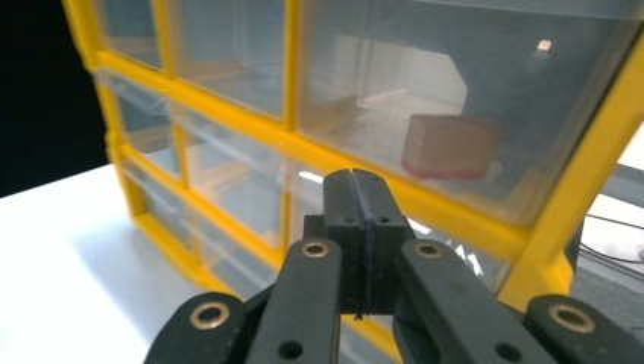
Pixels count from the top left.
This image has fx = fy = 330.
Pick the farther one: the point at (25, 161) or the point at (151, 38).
point at (25, 161)

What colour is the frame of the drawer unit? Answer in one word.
Yellow

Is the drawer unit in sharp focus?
No, the drawer unit looks soft and somewhat blurry.

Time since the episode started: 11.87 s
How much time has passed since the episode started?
11.87 s

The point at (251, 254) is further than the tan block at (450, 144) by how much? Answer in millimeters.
124

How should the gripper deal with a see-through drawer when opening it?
Pull it straight out gently by its front edge so that it doesn't tilt or crack.

